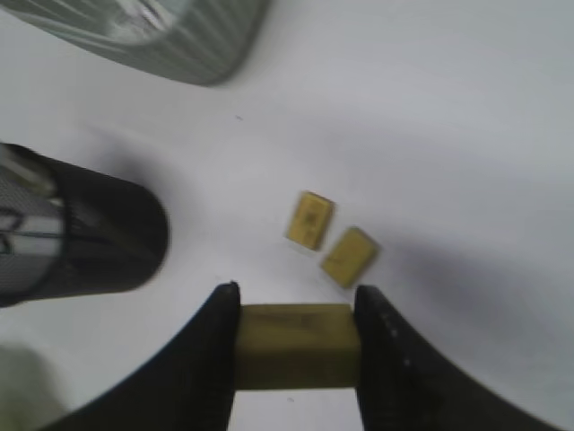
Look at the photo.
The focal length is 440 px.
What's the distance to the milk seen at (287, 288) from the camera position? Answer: I'd need a view that shows the milk, and this one doesn't.
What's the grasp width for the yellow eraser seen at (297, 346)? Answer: 0.020 m wide.
